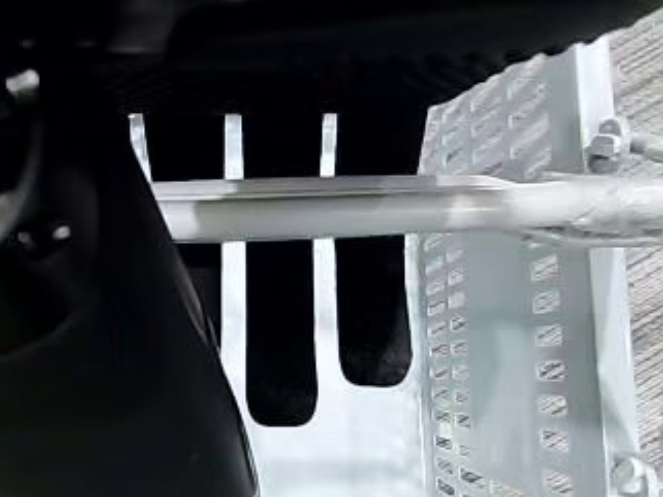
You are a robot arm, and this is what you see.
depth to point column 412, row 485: 390 millimetres.
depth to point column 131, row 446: 72 millimetres.
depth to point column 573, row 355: 223 millimetres.
